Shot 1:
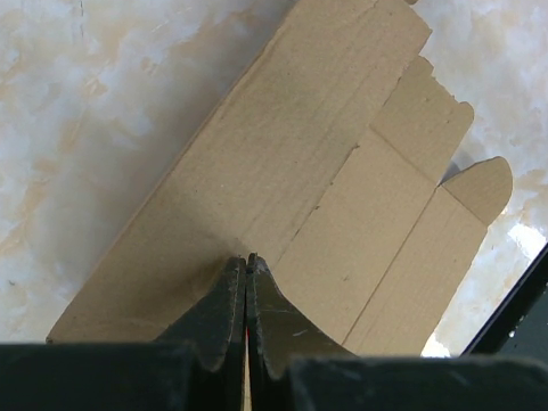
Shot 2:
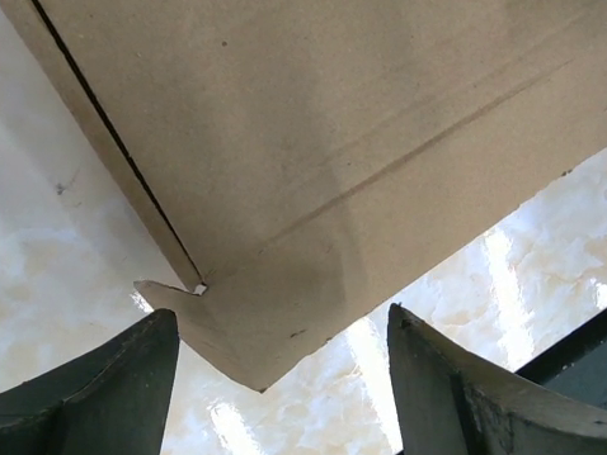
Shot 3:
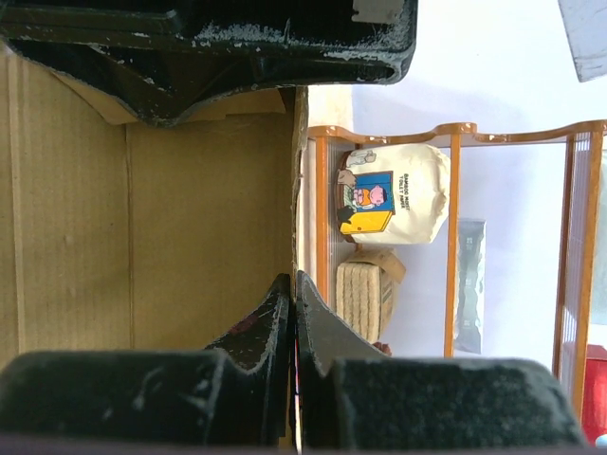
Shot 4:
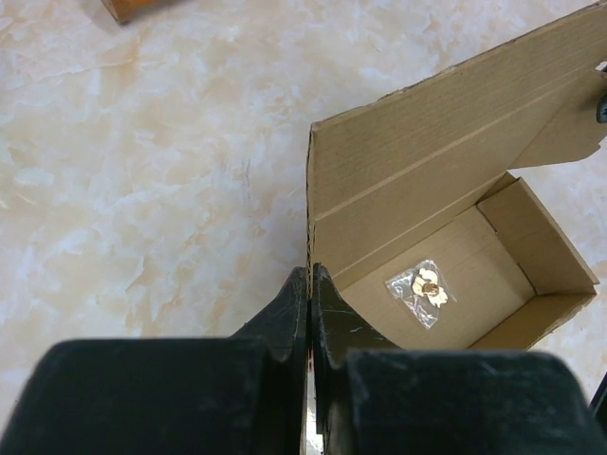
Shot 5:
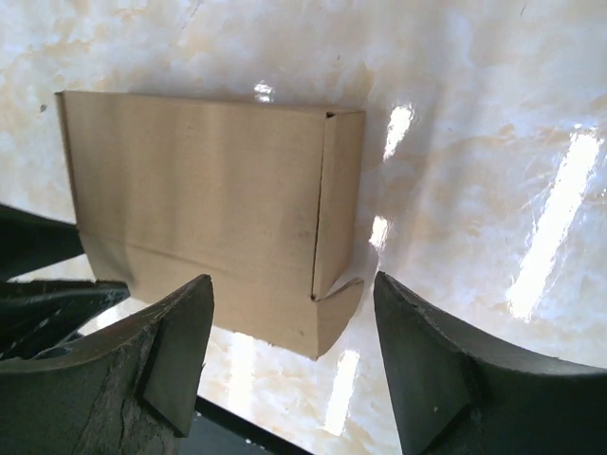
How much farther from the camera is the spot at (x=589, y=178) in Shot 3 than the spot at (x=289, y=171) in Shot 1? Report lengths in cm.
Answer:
22.3 cm
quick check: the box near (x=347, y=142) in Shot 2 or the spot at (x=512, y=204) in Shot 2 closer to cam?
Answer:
the box near (x=347, y=142) in Shot 2
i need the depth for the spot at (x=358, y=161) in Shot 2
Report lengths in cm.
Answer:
14.1 cm
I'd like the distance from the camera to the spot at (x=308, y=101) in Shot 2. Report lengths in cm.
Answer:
12.9 cm
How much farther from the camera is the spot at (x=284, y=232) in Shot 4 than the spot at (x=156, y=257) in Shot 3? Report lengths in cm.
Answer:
9.9 cm
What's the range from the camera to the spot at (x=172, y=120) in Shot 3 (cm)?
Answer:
14.3 cm
